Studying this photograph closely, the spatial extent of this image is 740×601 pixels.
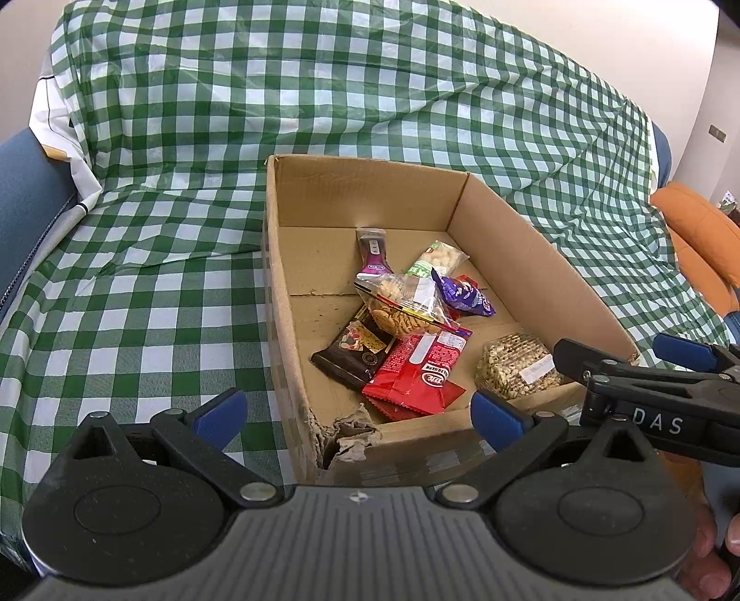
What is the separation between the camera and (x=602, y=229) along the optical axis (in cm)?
79.8

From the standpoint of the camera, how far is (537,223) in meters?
0.703

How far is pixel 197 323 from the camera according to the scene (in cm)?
33.8

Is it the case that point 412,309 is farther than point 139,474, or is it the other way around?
point 412,309

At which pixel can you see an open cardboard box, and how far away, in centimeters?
[546,259], 34.0 centimeters

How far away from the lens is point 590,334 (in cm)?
28.6

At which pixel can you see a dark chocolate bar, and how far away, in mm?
(352, 352), 290 mm

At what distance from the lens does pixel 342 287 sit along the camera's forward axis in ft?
1.256

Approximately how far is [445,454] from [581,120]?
0.978 metres

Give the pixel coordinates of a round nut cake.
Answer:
(518, 365)

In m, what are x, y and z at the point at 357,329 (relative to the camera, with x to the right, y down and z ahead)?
(-0.004, 0.018, 0.309)

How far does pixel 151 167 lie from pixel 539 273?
2.131 ft

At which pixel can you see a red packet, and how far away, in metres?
(421, 370), 0.285 metres

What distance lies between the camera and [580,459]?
6.3cm

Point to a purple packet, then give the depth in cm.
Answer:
(463, 296), 34.3 cm

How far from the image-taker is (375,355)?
294 millimetres

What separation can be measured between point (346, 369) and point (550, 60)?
0.908 meters

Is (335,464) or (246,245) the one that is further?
(246,245)

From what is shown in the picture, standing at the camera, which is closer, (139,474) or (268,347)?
(139,474)

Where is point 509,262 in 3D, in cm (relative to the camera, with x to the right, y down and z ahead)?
(18.4, -5.8, 39.8)

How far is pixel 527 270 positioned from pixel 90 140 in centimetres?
70.5

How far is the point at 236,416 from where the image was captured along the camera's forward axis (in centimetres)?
12.0
